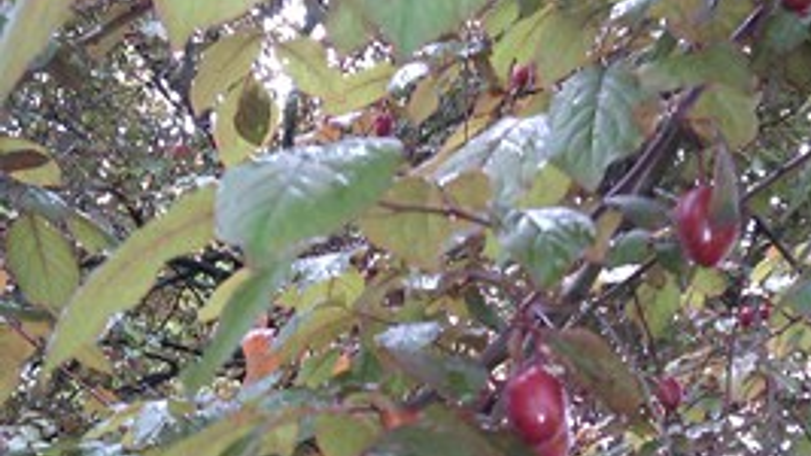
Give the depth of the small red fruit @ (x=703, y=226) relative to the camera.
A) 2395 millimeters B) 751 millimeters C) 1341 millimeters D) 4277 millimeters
B) 751 millimeters
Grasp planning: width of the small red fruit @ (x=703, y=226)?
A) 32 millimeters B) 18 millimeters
B) 18 millimeters
